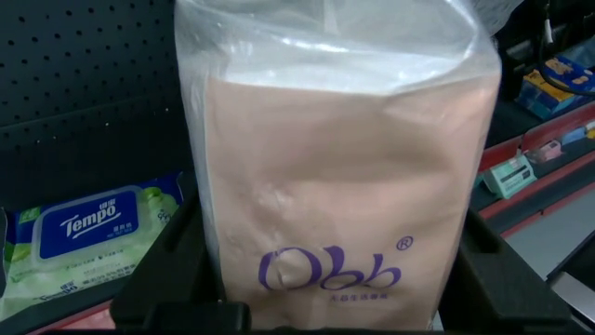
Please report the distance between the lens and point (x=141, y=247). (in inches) ~13.0 inches
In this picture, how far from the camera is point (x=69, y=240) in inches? ~12.8 inches
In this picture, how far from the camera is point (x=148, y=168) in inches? ~17.4 inches
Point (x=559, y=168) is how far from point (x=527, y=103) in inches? ~25.6 inches
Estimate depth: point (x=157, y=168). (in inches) ~17.5 inches
